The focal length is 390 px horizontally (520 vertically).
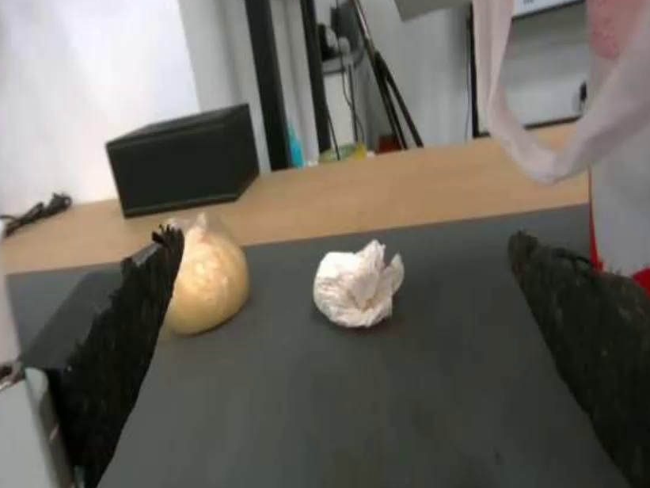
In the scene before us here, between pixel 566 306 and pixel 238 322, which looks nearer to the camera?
pixel 566 306

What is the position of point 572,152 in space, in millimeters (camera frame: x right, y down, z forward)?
(78, -22, 124)

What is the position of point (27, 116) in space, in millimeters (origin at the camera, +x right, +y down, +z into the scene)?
(-596, -191, 746)

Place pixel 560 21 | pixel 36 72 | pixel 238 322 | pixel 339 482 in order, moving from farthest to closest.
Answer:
pixel 560 21, pixel 36 72, pixel 238 322, pixel 339 482

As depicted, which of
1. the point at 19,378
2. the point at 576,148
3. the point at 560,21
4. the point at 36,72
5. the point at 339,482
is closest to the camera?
the point at 19,378

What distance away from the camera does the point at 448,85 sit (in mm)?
2600

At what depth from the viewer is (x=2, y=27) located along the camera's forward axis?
70.0 centimetres

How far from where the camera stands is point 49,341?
0.075m

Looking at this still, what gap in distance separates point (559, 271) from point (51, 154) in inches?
35.98

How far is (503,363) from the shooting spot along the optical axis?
23.0 centimetres

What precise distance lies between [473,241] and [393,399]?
0.559ft

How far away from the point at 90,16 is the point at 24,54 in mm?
164

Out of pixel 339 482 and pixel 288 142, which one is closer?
pixel 339 482

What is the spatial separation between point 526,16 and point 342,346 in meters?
2.594

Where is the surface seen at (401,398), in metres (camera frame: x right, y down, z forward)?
(0.044, 0.067, 0.222)

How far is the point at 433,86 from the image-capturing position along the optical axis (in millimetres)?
2620

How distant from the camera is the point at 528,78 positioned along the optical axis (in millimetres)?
2502

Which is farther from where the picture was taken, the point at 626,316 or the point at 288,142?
the point at 288,142

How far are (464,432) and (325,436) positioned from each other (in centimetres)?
7.2

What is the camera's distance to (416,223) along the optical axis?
0.402 meters

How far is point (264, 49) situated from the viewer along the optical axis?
765 millimetres

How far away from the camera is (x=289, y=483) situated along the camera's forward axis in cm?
19.2

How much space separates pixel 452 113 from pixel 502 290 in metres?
2.572
